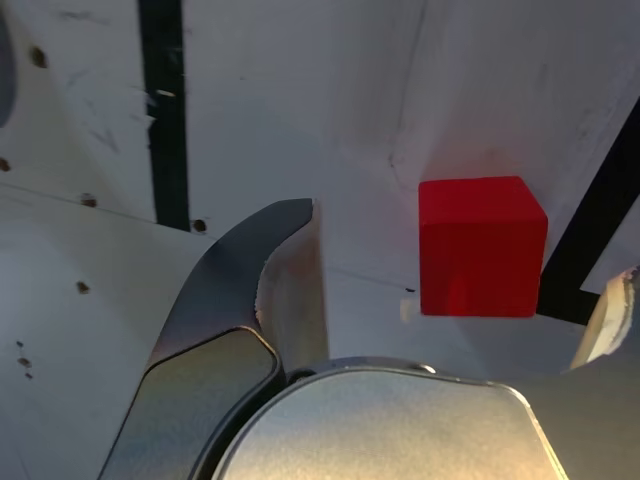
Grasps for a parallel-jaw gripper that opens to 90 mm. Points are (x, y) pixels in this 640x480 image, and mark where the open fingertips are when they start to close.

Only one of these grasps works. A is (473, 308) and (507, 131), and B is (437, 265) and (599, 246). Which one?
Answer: A

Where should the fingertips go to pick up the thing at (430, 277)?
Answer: [[390, 231], [555, 230]]

